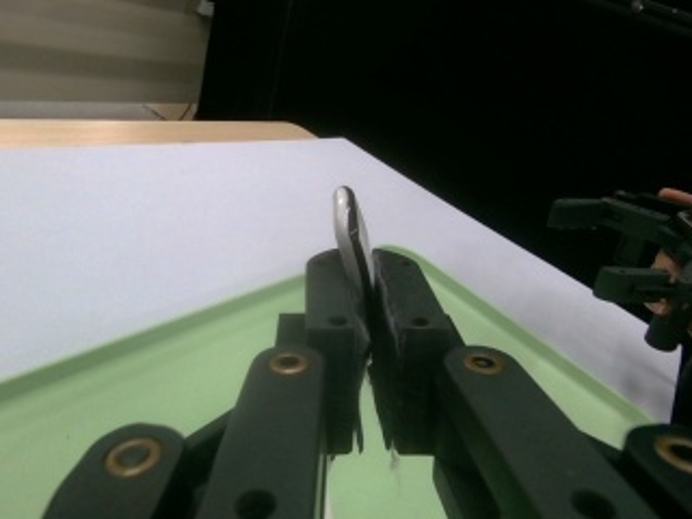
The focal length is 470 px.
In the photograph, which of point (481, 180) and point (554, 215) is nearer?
point (554, 215)

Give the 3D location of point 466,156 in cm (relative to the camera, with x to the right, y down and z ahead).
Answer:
(31.0, -26.8, 124.7)

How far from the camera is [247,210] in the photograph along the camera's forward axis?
41.7 cm

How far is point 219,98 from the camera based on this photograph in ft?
4.762

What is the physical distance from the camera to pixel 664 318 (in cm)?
38.5

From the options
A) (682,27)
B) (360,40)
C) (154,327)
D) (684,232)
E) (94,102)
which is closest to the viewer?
(154,327)

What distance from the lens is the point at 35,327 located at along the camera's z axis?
9.18 inches

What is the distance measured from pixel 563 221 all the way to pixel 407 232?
157 millimetres

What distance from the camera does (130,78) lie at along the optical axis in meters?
1.544

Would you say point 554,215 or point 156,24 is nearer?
point 554,215

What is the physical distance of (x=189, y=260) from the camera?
328mm

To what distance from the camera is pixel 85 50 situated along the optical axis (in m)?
1.377

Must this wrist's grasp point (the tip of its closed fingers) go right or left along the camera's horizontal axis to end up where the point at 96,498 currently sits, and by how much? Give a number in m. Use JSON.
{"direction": "left", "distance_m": 0.028}

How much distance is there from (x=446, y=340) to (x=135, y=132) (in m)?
0.530

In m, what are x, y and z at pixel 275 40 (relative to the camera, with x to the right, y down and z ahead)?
(-0.218, -0.676, 1.429)

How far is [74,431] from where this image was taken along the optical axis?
0.196 metres

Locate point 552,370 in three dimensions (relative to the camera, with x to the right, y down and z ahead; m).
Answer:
(0.164, 0.089, 0.385)

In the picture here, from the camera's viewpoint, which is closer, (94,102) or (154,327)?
(154,327)

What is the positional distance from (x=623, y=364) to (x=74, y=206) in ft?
1.590

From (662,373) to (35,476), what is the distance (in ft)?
1.667

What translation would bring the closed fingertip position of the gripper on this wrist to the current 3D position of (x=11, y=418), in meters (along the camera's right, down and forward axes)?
(-0.144, 0.060, 0.075)

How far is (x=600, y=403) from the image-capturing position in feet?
1.217

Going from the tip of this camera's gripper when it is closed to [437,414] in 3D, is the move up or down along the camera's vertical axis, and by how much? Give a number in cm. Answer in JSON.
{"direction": "down", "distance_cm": 1.8}

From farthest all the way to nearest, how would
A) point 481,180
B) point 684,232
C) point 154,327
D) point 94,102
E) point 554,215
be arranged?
point 94,102, point 481,180, point 554,215, point 684,232, point 154,327

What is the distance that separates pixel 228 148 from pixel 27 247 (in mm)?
275

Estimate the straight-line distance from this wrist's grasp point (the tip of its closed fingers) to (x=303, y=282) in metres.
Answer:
0.233

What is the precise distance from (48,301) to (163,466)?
24.4 centimetres
